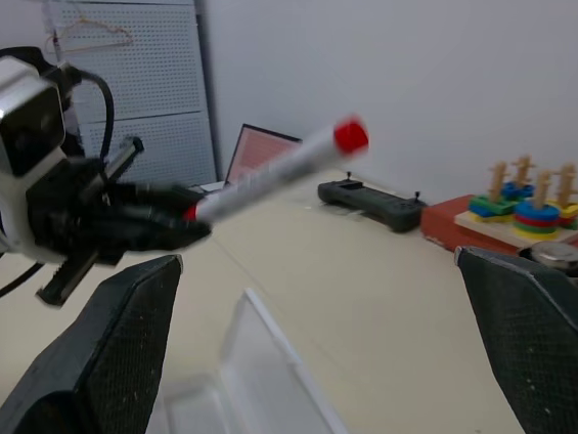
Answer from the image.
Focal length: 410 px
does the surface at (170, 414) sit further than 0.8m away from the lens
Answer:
no
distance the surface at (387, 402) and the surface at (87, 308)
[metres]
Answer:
0.339m
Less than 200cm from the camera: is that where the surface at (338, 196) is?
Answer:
yes
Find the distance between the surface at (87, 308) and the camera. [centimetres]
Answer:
7.0cm
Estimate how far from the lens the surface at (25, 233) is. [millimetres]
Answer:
221mm
